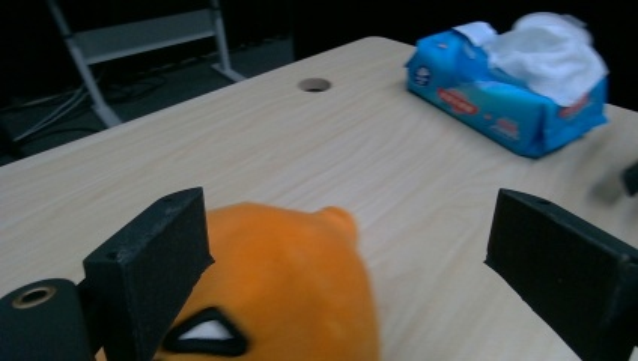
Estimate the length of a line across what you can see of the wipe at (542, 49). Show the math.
Real span ≈ 10.4 cm
Edges: (510, 31), (600, 81)
Apparent span = √((600 − 510)² + (81 − 31)²) = 103 px
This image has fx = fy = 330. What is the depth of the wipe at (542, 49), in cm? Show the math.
Distance = focal length × real span / apparent span = 330 × 10.4 / 103 = 33.3 cm
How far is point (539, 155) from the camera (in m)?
0.339
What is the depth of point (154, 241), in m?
0.067
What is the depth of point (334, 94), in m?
0.457
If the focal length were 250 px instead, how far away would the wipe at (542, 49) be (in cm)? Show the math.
Distance = focal length × real span / apparent span = 250 × 10.4 / 103 = 25.2 cm
